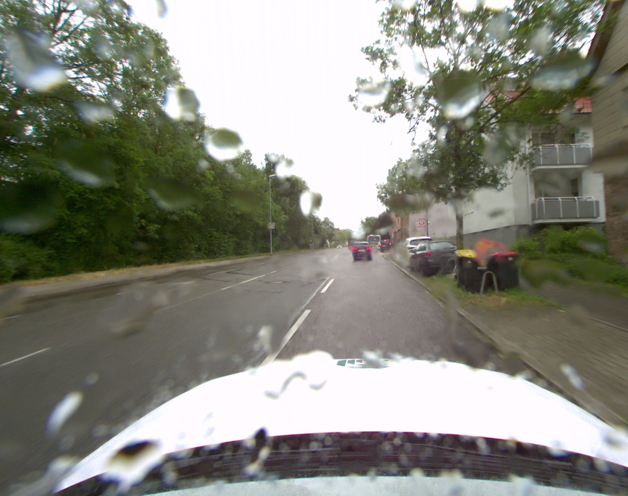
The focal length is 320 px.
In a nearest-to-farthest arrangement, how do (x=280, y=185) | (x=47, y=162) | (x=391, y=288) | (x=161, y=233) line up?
1. (x=391, y=288)
2. (x=47, y=162)
3. (x=161, y=233)
4. (x=280, y=185)

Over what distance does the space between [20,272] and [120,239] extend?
7699mm

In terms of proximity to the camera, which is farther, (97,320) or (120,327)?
(97,320)

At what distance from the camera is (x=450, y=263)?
38.3 feet

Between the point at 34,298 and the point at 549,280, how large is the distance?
1610cm

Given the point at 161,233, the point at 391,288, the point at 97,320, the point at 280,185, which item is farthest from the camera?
the point at 280,185

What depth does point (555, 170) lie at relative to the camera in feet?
47.8

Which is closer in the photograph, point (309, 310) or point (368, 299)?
point (309, 310)

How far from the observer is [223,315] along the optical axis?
264 inches

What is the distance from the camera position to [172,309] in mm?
7455

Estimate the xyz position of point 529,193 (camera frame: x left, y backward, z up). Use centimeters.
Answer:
(-1105, -1469, 273)

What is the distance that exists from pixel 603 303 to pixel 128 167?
22.5m

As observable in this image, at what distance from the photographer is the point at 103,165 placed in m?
17.7

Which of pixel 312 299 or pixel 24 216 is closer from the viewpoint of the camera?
pixel 312 299

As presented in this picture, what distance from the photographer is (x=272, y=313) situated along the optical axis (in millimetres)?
6643

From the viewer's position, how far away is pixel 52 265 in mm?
18955

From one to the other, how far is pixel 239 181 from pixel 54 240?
19.8m

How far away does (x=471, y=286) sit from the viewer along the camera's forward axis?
783cm

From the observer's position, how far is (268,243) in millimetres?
49532

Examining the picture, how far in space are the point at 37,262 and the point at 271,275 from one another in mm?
11503

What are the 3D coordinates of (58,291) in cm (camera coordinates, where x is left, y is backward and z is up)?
(866, -1243, -148)

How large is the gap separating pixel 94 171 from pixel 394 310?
18164 millimetres

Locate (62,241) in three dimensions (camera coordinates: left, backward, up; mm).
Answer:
(14143, -20502, 417)
